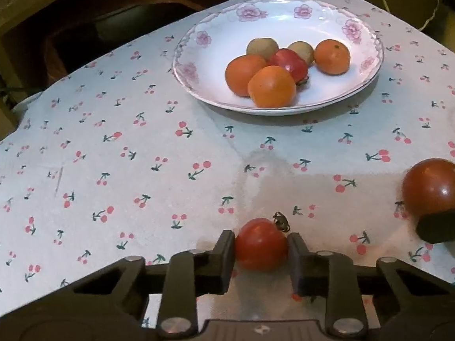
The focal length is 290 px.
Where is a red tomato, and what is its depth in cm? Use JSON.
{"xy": [259, 244], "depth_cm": 14.0}
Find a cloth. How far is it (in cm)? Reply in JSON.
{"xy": [113, 166], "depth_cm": 21.6}
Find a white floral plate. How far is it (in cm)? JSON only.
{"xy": [220, 38], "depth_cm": 28.0}
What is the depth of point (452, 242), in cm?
15.6
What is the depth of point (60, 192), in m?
0.204
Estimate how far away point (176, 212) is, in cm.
18.9
